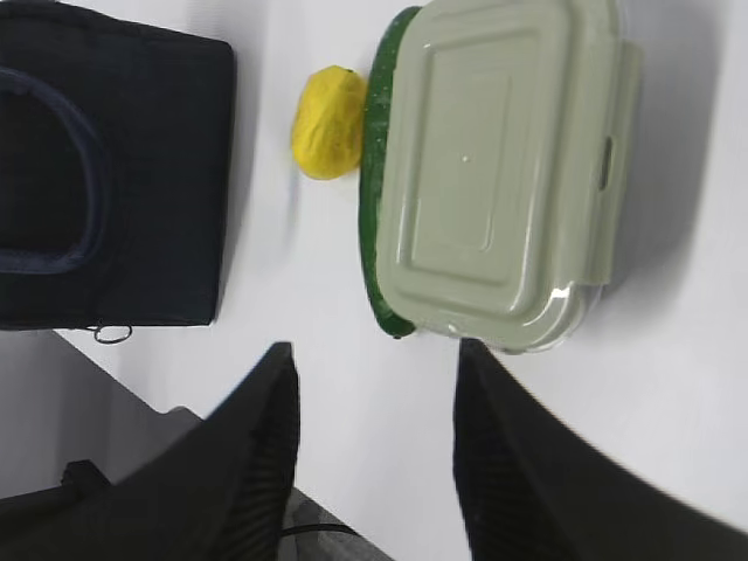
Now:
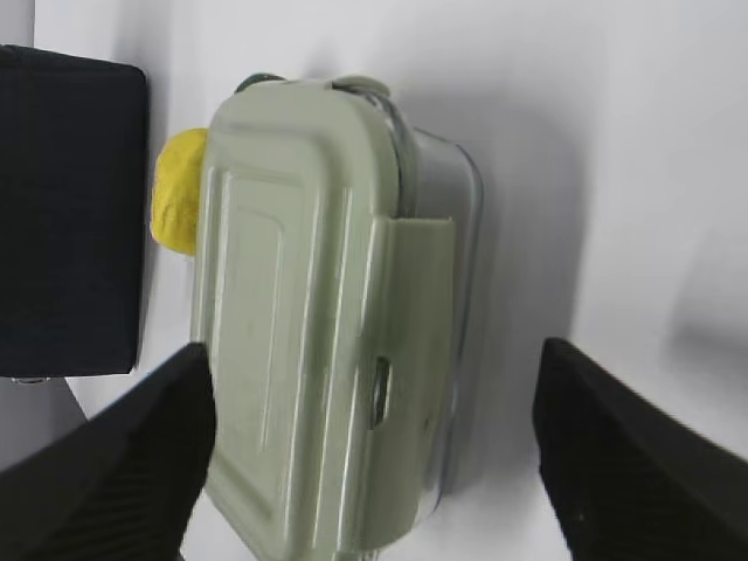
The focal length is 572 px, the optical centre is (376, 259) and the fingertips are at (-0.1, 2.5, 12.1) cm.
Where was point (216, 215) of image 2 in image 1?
[427, 86]
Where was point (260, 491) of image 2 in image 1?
[485, 277]
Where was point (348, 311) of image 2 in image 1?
[588, 105]
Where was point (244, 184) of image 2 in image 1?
[460, 53]
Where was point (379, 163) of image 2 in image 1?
out of view
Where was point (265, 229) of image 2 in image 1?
[489, 79]
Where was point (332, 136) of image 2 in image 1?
out of view
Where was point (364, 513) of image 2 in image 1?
[592, 255]
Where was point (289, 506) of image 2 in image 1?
[527, 264]
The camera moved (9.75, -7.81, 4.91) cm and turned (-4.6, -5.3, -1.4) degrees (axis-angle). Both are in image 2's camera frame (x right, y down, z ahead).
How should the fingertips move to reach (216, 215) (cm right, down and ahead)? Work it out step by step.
Match in image 1: (427, 86)
Lens distortion: small
Without the rotation = (427, 86) rotated by (4.6, 5.3, 1.4) degrees = (488, 34)
Disparity in x = 488 − 216 = 272 px
Pixels from centre = 488 − 376 = 112 px
Depth = (focal length × move right − pixels from centre × move ahead) / disparity = (572 × 9.75 − 112 × 4.91) / 272 = (5577 − 549.92) / 272 = 5027.08 / 272 = 18.5 cm
Right of the camera = (x − centre x) × depth / focal length = (216 − 376) × 18.5 / 572 = -5.2 cm
Down from the camera = (y − centre y) × depth / focal length = (215 − 259) × 18.5 / 572 = -1.4 cm
Offset = (right, down, depth) − fingertips = (-5.2, -1.4, 18.5) − (-0.1, 2.5, 12.1) = (-5.1, -3.9, 6.4) cm
If I closed now, would that point be between the fingertips? no
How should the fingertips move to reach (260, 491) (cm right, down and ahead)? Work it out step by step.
Match in image 1: (485, 277)
Lens distortion: small
Without the rotation = (485, 277) rotated by (4.6, 5.3, 1.4) degrees = (541, 234)
Disparity in x = 541 − 260 = 281 px
Pixels from centre = 541 − 376 = 165 px
Depth = (focal length × move right − pixels from centre × move ahead) / disparity = (572 × 9.75 − 165 × 4.91) / 281 = (5577 − 810.15) / 281 = 4766.85 / 281 = 17.0 cm
Right of the camera = (x − centre x) × depth / focal length = (260 − 376) × 17.0 / 572 = -3.4 cm
Down from the camera = (y − centre y) × depth / focal length = (491 − 259) × 17.0 / 572 = 6.9 cm
Offset = (right, down, depth) − fingertips = (-3.4, 6.9, 17.0) − (-0.1, 2.5, 12.1) = (-3.3, 4.4, 4.9) cm
If I closed now, would that point be between the fingertips? no
